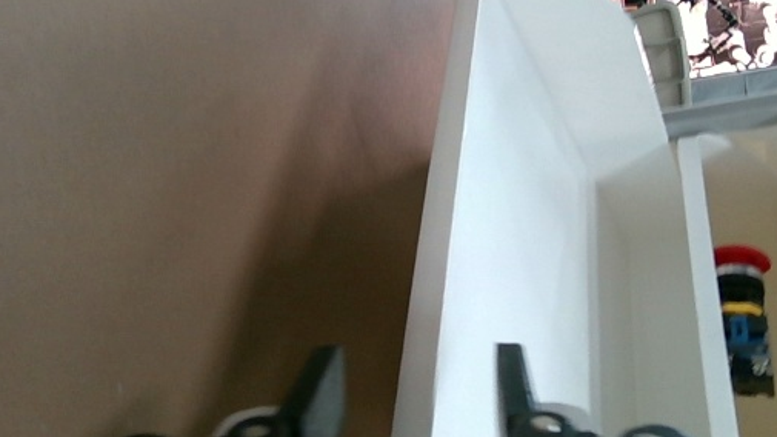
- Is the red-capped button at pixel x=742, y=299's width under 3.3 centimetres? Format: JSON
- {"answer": true}
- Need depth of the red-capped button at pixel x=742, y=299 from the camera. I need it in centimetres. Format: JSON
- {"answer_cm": 32.8}
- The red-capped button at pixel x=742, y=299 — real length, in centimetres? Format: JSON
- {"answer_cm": 8.1}
